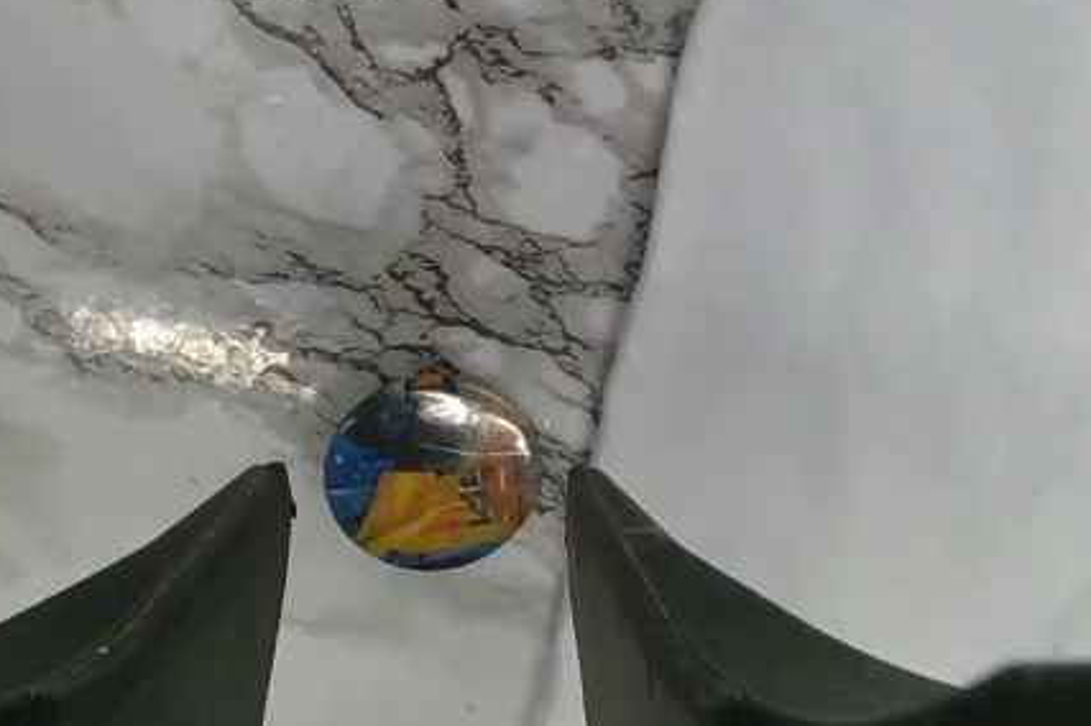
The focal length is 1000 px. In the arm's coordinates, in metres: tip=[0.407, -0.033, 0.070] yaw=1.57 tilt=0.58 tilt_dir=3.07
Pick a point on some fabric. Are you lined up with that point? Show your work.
Fabric: pixel (946, 379)
Spot straight below the gripper: (423, 391)
Error right in the picture ≈ 0.104 m
Error up in the picture ≈ 0.000 m
Picture right, in the arm's axes = (cos(yaw), sin(yaw)) = (cos(1.57), sin(1.57)) = (0.001, 1.000)
Picture up, in the arm's axes = (-sin(yaw), cos(yaw)) = (-1.000, 0.001)
Move = error right * picture right + error up * picture up = 0.104 * (0.001, 1.000) + 0.000 * (-1.000, 0.001) = (0.000, 0.104) m
New position = tip + move = (0.407, -0.033) + (0.000, 0.104) = (0.407, 0.071) m
Length of the move = sqrt(0.000^2 + 0.104^2) = 0.104 m
Lined up (within 0.02 m)? 0.104 >= 0.02, so no
